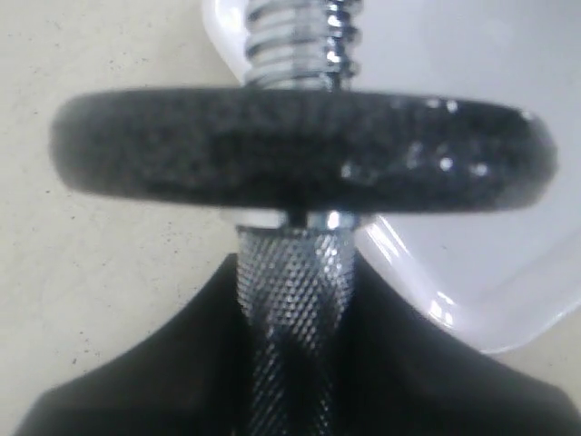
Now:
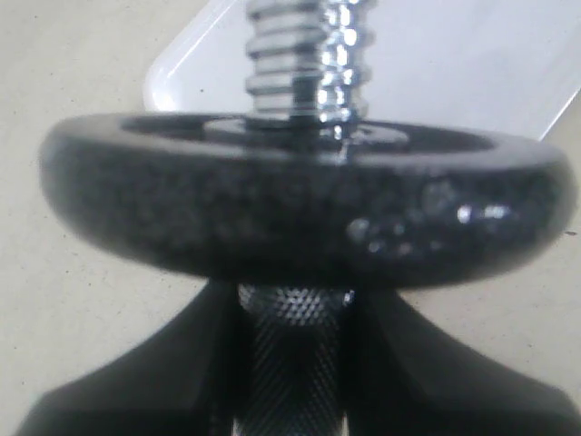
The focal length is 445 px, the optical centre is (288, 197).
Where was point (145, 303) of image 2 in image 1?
[128, 261]
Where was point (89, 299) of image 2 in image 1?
[58, 234]
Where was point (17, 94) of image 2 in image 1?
out of view
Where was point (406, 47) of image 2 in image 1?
[534, 41]
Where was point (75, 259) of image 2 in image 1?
[52, 178]
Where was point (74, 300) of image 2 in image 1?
[39, 230]
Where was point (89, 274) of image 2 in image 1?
[65, 203]
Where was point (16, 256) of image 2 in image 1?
out of view
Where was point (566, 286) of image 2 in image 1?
out of view
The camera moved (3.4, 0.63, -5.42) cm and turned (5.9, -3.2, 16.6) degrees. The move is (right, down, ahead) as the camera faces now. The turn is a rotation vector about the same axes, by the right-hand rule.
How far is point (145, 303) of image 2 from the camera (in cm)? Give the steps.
Same point in image 1: (128, 261)
Lens distortion: small
Without the rotation = (128, 261) rotated by (-5.9, 3.2, -16.6) degrees = (183, 347)
Disparity in y = 347 − 303 = 44 px
Pixels from centre = 347 − 197 = 150 px
Depth = (focal length × move down − pixels from centre × move ahead) / disparity = (445 × 0.63 − 150 × (-5.42)) / 44 = (280.35 − (-813)) / 44 = 1093.35 / 44 = 24.8 cm
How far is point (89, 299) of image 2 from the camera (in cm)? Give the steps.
Same point in image 1: (58, 234)
Lens distortion: small
Without the rotation = (58, 234) rotated by (-5.9, 3.2, -16.6) degrees = (110, 339)
Disparity in y = 339 − 299 = 40 px
Pixels from centre = 339 − 197 = 142 px
Depth = (focal length × move down − pixels from centre × move ahead) / disparity = (445 × 0.63 − 142 × (-5.42)) / 40 = (280.35 − (-769.64)) / 40 = 1049.99 / 40 = 26.2 cm
